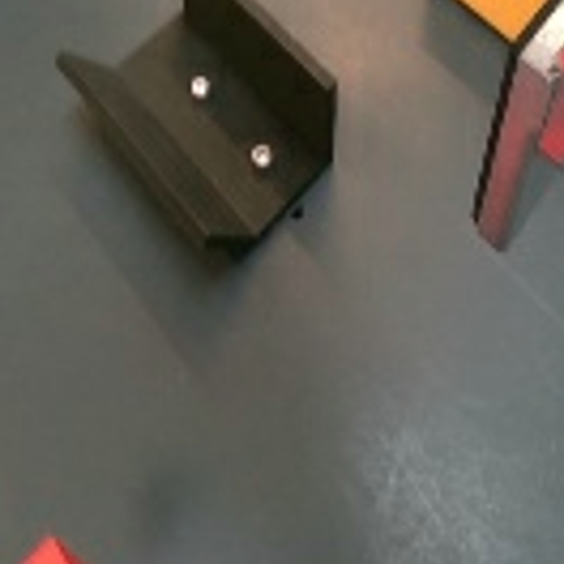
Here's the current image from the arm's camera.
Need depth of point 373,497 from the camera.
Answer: 29.4 centimetres
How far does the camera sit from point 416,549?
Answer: 28.5 centimetres
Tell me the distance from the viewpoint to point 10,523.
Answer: 30.0 centimetres
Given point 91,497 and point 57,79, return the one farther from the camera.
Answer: Point 57,79
